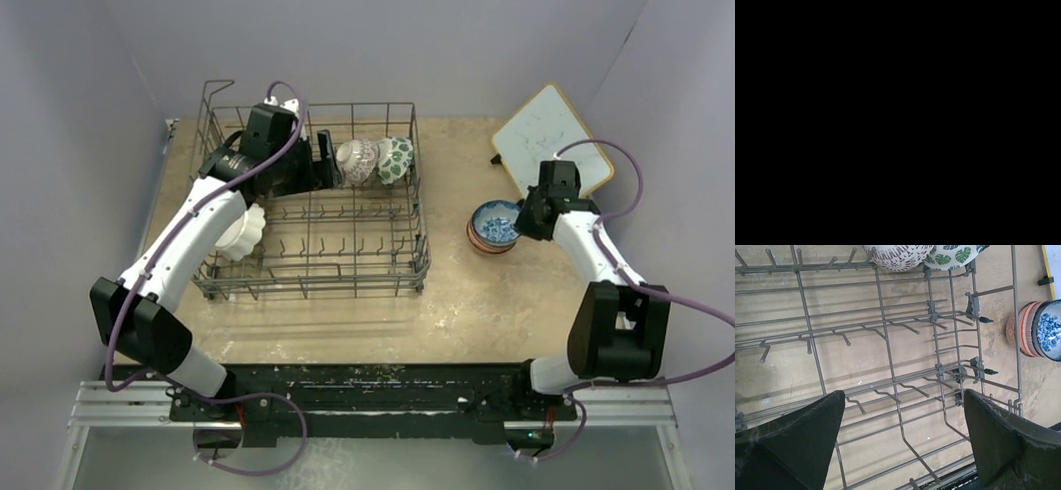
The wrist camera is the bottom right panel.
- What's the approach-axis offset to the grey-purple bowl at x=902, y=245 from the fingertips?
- I'd say 17.7 cm.
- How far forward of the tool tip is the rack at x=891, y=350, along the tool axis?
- Estimated 19.2 cm.
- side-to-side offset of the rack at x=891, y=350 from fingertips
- Maybe 3.4 cm to the left.
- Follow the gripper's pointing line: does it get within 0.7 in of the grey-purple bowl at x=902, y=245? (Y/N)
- N.
